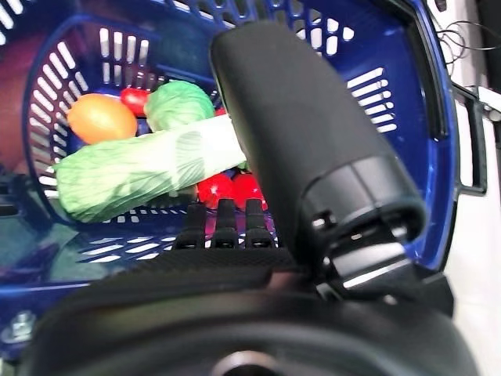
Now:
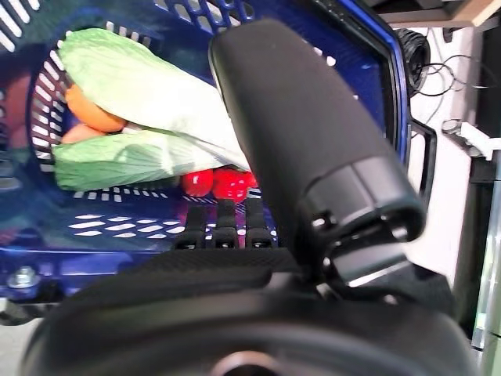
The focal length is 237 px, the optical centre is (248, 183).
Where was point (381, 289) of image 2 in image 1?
on the gripper
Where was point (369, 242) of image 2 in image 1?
on the gripper
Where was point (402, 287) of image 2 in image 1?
on the gripper
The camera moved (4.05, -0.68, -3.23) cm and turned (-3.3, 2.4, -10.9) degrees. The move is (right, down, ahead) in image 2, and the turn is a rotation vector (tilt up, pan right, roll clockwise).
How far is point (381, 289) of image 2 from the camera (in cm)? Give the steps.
Same point in image 1: it moves with the camera, so can't triangulate
Depth by eye ≈ 5.4 cm
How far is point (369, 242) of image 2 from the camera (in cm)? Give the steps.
Same point in image 1: it moves with the camera, so can't triangulate
Depth by eye ≈ 5.6 cm
